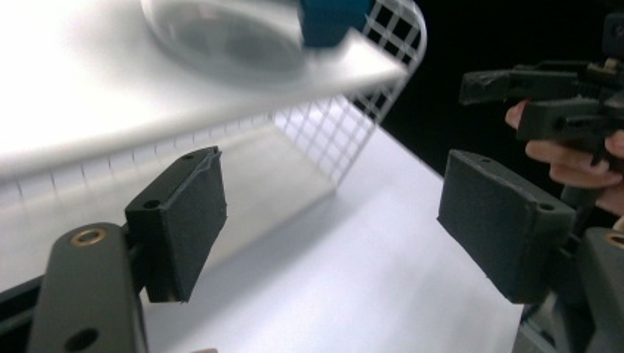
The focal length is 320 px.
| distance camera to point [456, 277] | 44.0 cm |
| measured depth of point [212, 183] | 9.7 cm |
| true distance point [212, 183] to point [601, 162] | 29.4 cm |
